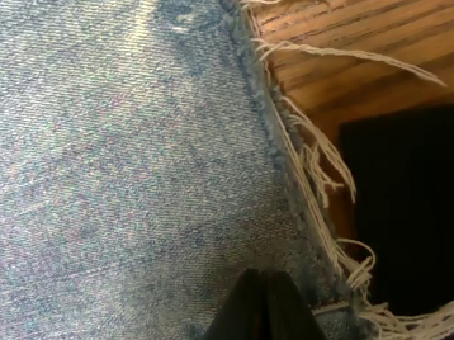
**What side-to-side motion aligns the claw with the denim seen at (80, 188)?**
Left 1.7 in

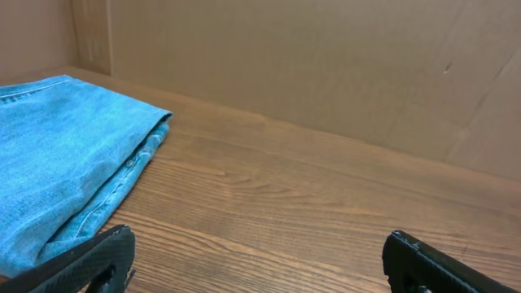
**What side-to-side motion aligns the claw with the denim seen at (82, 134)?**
Left 9.0 in

